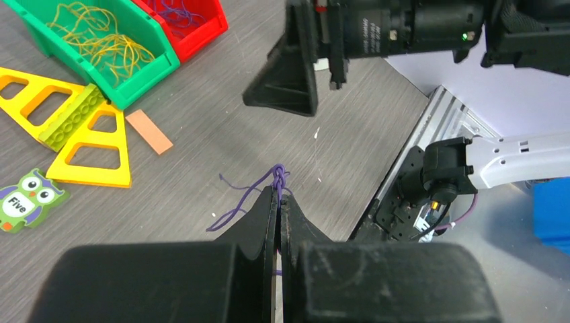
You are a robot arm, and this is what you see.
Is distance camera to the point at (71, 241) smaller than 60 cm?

Yep

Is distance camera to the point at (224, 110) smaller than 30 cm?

Nope

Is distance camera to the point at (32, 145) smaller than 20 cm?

Nope

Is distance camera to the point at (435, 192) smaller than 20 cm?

Nope

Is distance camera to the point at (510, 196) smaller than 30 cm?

Nope

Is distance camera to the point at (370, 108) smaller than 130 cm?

Yep

